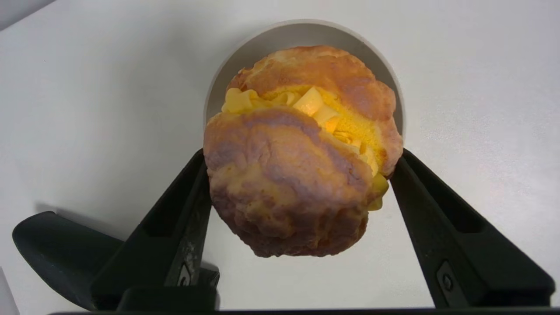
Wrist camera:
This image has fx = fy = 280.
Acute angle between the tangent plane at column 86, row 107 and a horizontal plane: 0°
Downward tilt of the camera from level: 76°
